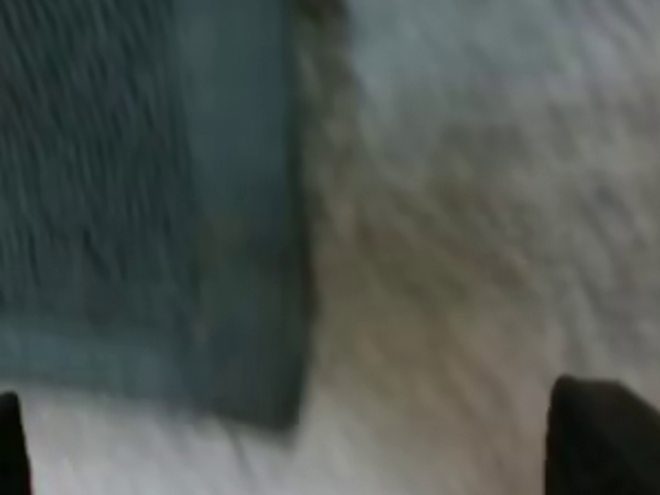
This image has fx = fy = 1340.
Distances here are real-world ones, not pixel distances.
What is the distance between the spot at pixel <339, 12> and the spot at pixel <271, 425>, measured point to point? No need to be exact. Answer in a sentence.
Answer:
The spot at pixel <339, 12> and the spot at pixel <271, 425> are 0.05 m apart.
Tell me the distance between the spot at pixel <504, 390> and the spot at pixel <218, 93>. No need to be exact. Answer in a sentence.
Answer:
The 3D distance between the spot at pixel <504, 390> and the spot at pixel <218, 93> comes to 0.04 m.
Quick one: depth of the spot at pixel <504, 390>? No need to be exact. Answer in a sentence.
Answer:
The camera is separated from the spot at pixel <504, 390> by 0.14 m.
